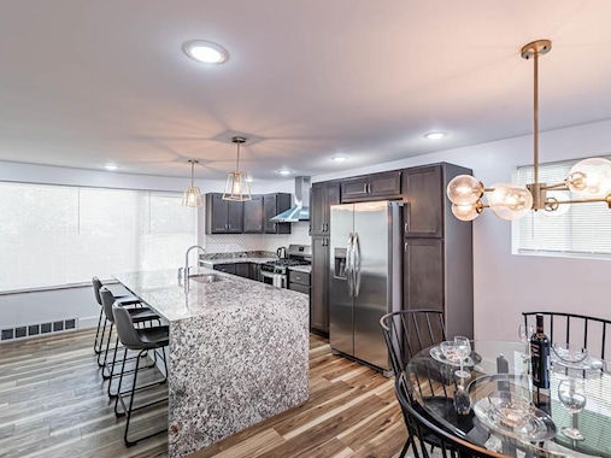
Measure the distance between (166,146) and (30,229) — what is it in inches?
110

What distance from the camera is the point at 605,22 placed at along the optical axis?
4.20 ft

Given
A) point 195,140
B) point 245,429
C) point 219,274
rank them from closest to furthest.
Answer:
point 245,429 → point 195,140 → point 219,274

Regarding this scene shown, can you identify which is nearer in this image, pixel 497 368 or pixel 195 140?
pixel 497 368

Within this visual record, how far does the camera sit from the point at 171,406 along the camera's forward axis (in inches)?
83.8

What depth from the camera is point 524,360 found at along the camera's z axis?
191 centimetres

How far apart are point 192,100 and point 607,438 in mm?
2837

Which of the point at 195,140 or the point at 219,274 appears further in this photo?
the point at 219,274

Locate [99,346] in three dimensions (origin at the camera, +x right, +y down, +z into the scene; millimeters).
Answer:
(-2645, 1510, 4256)

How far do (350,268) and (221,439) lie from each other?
199 centimetres

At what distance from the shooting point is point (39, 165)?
15.4ft

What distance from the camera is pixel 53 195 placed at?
15.9 feet

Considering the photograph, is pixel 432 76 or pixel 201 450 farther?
pixel 201 450

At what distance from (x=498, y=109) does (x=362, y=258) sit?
1909 mm

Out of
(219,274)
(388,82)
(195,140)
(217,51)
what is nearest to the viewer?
(217,51)

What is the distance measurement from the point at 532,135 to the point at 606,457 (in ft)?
8.82

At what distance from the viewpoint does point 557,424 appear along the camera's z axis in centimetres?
129

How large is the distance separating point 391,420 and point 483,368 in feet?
3.34

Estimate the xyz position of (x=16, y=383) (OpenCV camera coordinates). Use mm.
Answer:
(-2801, 1501, 3260)

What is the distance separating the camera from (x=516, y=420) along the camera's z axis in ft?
4.24

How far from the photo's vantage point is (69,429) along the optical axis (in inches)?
98.7

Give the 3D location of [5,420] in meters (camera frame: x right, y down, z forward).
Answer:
(-2.35, 1.50, 2.65)

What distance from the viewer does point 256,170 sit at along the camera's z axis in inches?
196
